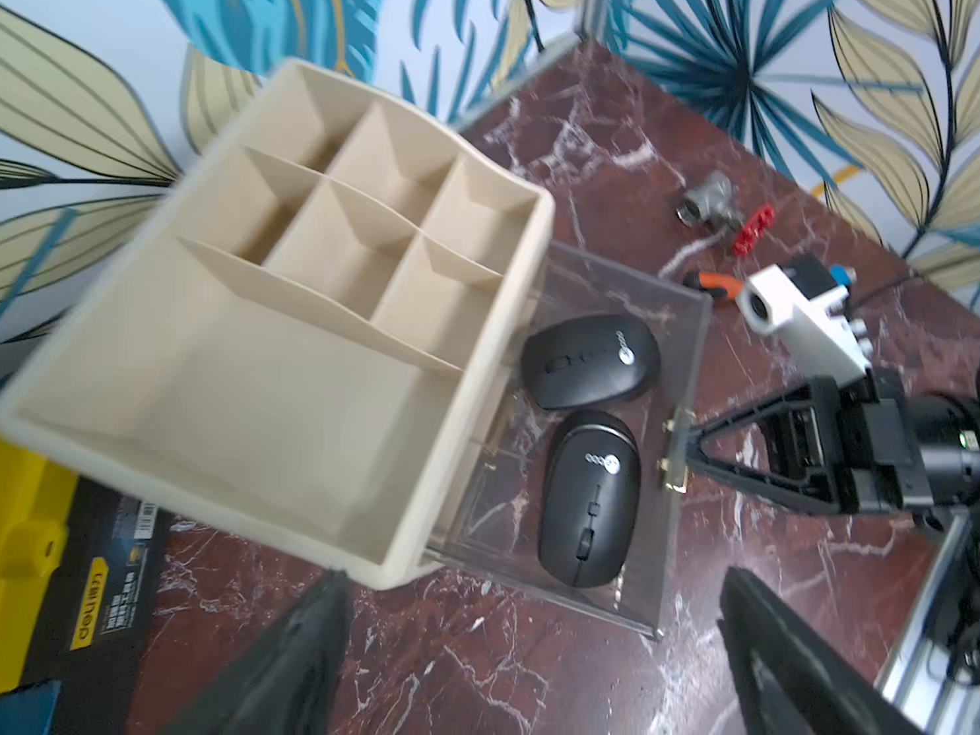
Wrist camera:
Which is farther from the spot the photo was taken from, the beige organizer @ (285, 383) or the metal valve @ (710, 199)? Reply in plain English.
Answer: Between the metal valve @ (710, 199) and the beige organizer @ (285, 383), the one that lies farther from the camera is the metal valve.
